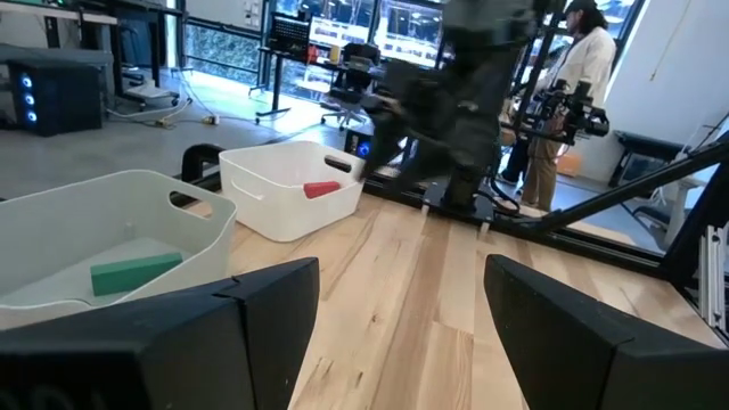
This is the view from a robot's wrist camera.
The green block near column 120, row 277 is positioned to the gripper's left.
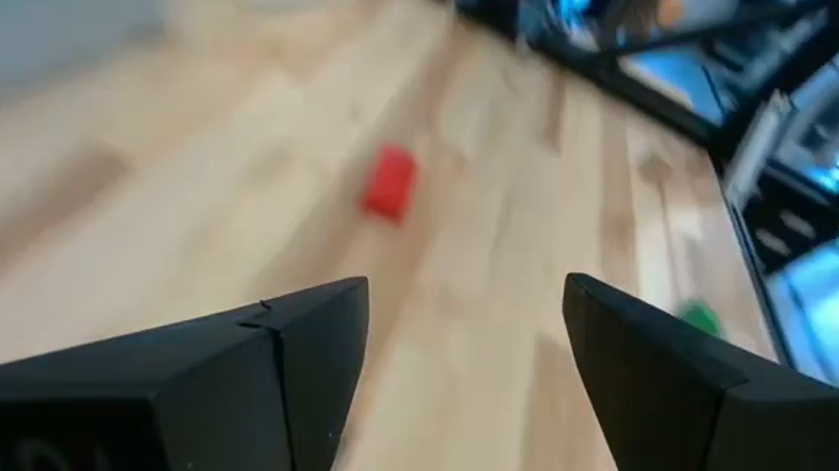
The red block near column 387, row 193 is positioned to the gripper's left.
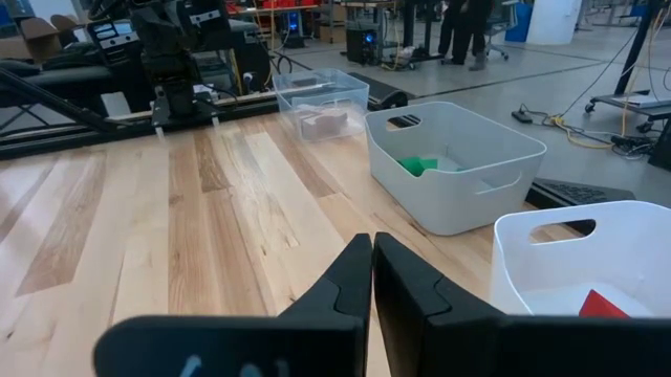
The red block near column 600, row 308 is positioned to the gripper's right.
